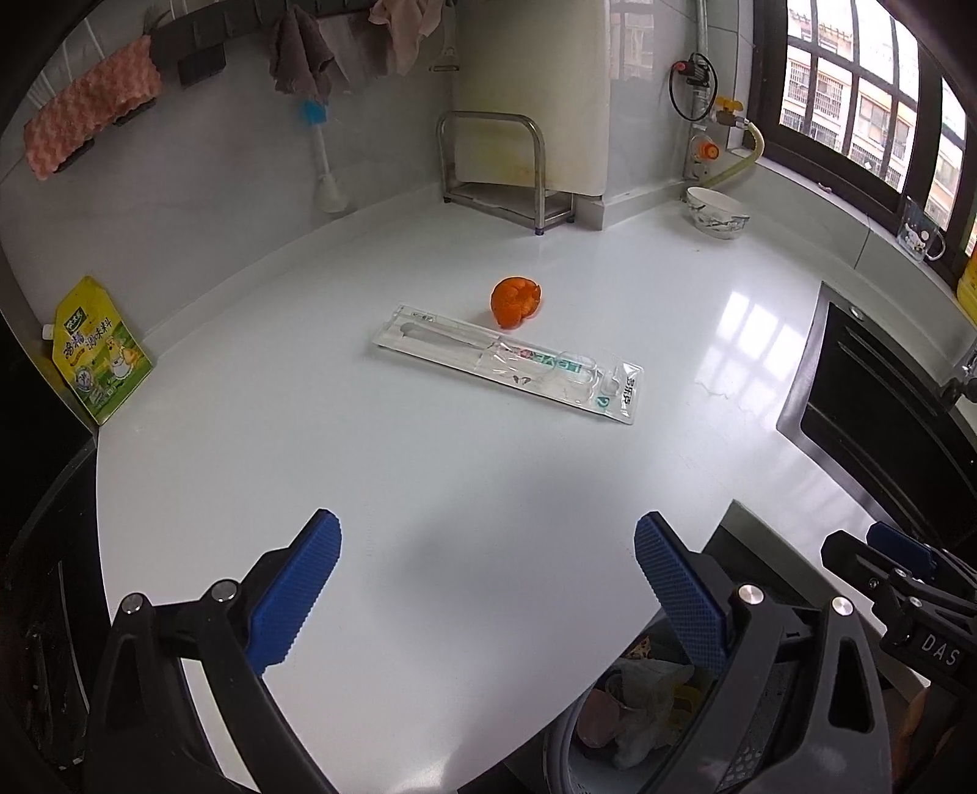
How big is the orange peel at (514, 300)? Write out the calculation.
Actual size ≈ 4.1 cm
Edge pixels: (500, 282), (528, 317)
Size in the image = √((528 − 500)² + (317 − 282)²) = 45 px
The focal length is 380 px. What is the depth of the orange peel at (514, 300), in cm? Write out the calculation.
Distance from the camera = focal length × actual size ÷ size in the image = 380 × 4.1 ÷ 45 = 34.6 cm
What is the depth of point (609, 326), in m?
0.34
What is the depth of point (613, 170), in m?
0.44
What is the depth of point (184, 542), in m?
0.22
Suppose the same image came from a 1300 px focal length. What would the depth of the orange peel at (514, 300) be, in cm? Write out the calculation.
Distance from the camera = focal length × actual size ÷ size in the image = 1300 × 4.1 ÷ 45 = 118.4 cm
